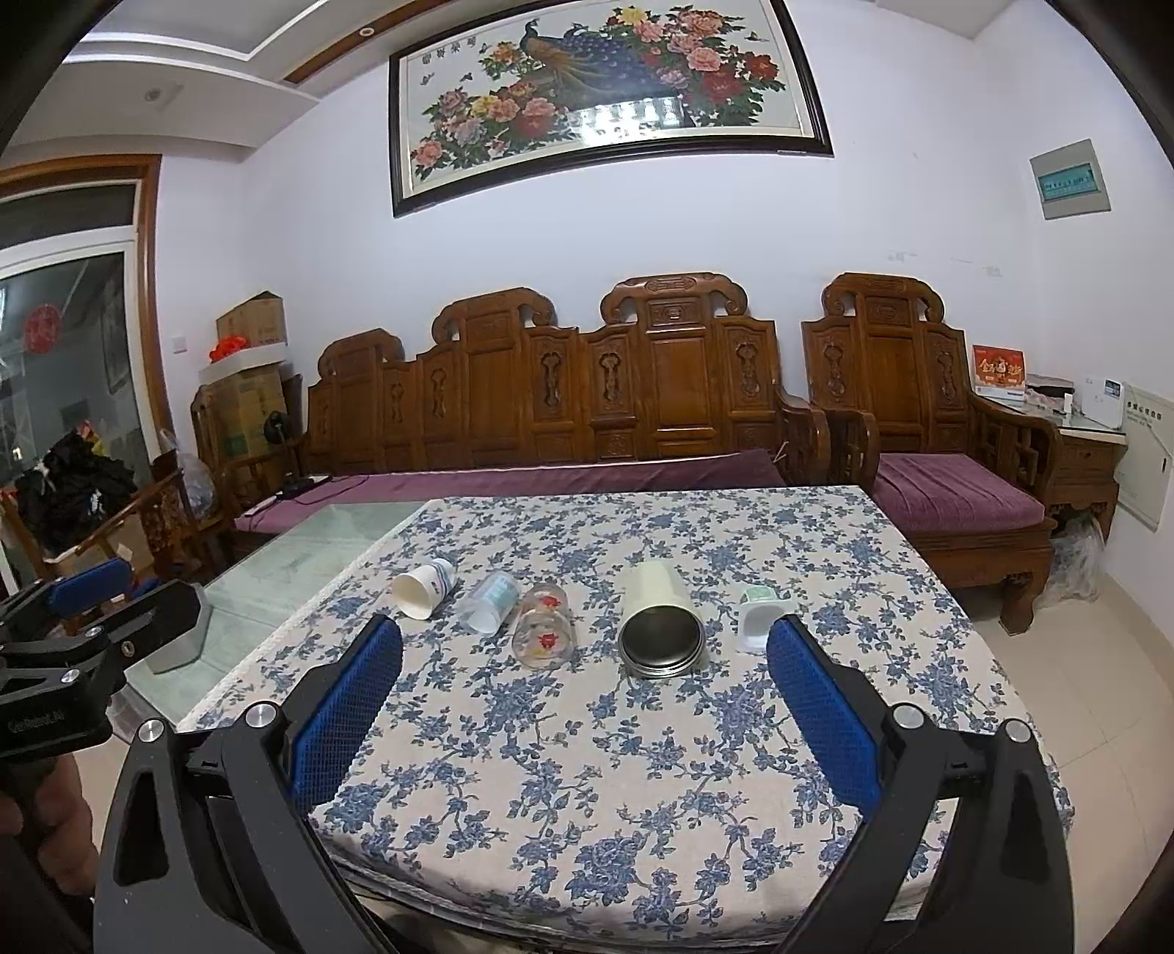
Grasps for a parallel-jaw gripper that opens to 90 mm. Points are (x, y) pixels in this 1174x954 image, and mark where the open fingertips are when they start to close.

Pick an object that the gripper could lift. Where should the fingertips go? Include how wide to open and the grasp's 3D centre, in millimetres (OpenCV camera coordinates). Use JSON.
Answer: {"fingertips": [[511, 619], [583, 618]], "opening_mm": 86, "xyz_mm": [-45, 147, 520]}

